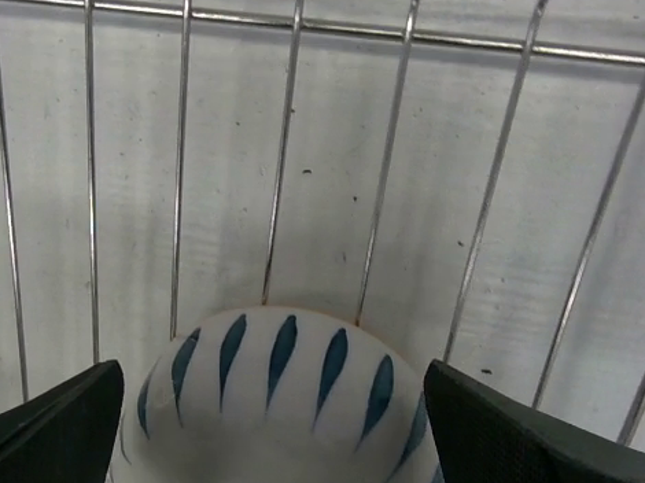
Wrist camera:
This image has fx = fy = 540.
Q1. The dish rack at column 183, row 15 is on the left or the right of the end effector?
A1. left

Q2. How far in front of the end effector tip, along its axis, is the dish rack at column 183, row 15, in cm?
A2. 9.9 cm

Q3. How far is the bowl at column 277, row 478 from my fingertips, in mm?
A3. 31 mm

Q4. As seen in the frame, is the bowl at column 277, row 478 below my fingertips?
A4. yes

